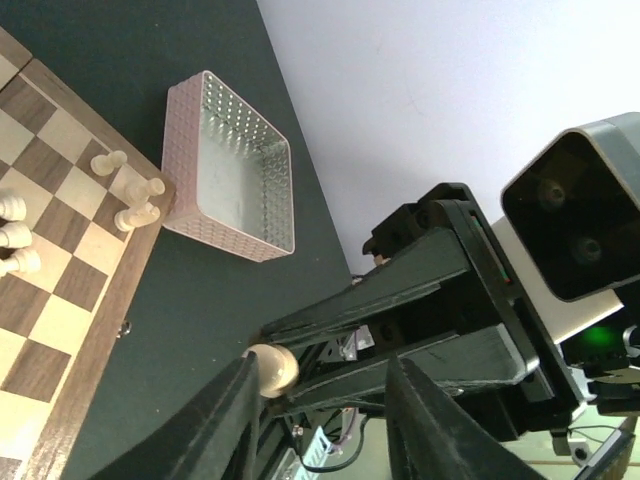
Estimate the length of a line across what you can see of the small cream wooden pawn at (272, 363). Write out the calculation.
Actual size: about 1.4 cm
Edge pixels: (264, 344), (284, 390)
Size in the image = sqrt((284 - 264)^2 + (390 - 344)^2) = 50 px
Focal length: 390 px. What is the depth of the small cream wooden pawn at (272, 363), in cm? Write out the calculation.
Depth = focal length * actual size / size in the image = 390 * 1.4 / 50 = 10.9 cm
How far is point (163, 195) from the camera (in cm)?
35.8
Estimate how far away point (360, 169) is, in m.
0.758
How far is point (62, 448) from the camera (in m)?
0.240
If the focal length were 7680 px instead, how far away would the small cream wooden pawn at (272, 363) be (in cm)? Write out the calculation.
Depth = focal length * actual size / size in the image = 7680 * 1.4 / 50 = 215.0 cm
